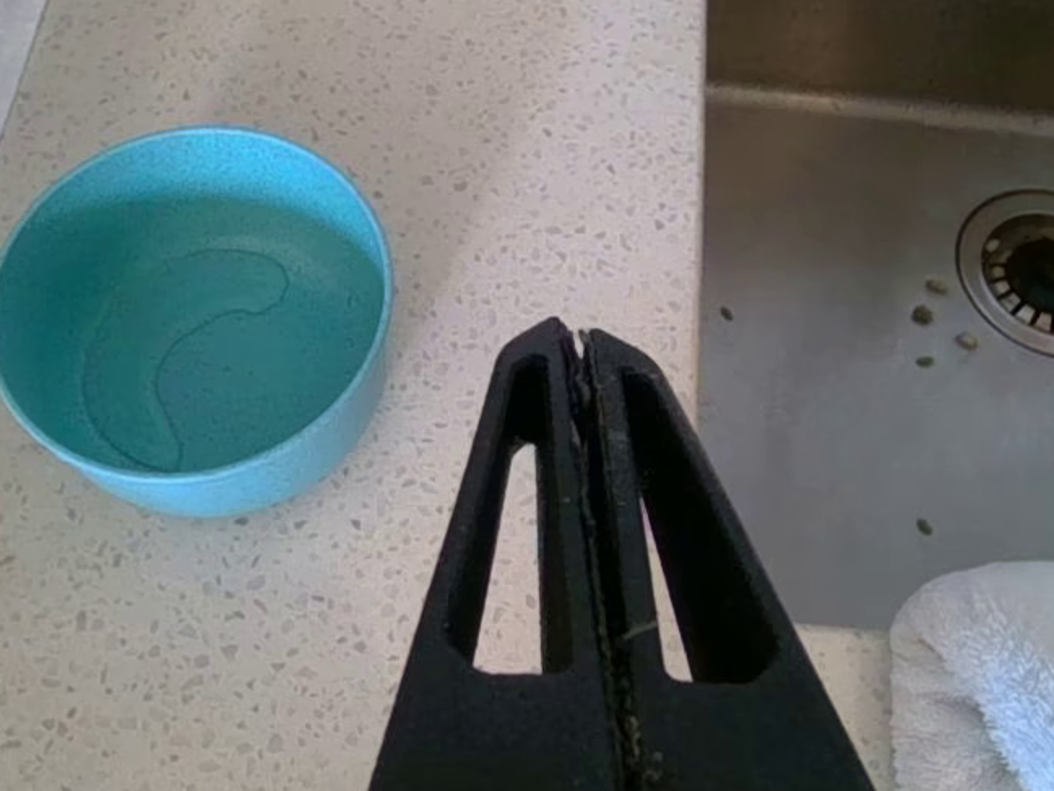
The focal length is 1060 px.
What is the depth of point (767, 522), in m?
0.58
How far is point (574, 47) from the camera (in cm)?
40.4
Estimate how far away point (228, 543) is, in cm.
32.0
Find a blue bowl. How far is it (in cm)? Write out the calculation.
Position in the image: (189, 283)
Endpoints: (166, 511), (207, 127)
Apparent size = sqrt((207 - 166)^2 + (511 - 127)^2) = 386 px
Actual size ≈ 11.3 cm
Depth = focal length * actual size / apparent size = 1060 * 11.3 / 386 = 31.0 cm
